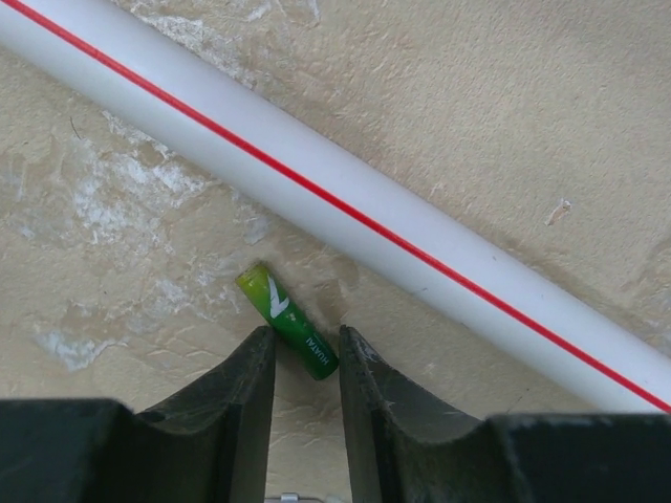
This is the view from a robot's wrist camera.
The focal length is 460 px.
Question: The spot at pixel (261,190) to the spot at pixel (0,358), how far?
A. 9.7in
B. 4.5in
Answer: B

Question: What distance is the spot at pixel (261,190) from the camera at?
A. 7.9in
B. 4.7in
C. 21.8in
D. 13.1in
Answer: B

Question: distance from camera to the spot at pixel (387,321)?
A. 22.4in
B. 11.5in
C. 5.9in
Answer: C

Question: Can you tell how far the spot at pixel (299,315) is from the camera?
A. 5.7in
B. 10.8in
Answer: A

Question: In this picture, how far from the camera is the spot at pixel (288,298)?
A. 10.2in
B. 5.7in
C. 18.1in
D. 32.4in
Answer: B

